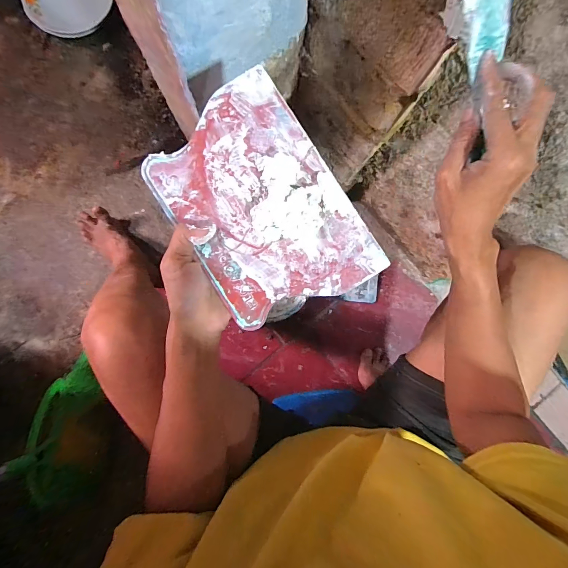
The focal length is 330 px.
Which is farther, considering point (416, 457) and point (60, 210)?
point (60, 210)

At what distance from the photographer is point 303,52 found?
0.47 m

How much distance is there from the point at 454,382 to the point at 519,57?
1.075ft

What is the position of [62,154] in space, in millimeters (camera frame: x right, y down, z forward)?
(-550, -322, 809)

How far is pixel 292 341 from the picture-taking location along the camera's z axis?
77.2 cm

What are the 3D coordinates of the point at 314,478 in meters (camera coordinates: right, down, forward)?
(0.030, 0.191, 0.319)

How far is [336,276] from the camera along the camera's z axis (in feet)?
0.95

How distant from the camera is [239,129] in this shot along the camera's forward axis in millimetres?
289

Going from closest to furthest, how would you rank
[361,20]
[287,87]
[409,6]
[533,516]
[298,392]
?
[533,516] < [409,6] < [361,20] < [287,87] < [298,392]

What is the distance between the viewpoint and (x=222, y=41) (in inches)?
13.92

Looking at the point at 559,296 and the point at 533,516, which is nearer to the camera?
the point at 533,516

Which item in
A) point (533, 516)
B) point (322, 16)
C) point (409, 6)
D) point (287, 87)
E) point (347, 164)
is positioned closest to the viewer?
point (533, 516)

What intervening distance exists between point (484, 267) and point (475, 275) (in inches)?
0.49

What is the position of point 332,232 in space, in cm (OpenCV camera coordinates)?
(4.3, -4.5, 28.9)

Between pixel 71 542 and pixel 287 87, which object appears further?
pixel 71 542

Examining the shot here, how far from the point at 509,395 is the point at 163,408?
1.140ft

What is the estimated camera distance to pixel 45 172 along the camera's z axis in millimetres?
793

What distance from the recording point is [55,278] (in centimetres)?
71.9

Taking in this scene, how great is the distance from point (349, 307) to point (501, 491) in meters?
0.55

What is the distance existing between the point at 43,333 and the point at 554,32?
0.91m

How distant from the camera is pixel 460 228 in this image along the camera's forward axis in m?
0.30

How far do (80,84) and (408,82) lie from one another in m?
0.85

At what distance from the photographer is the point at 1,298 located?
0.71 m
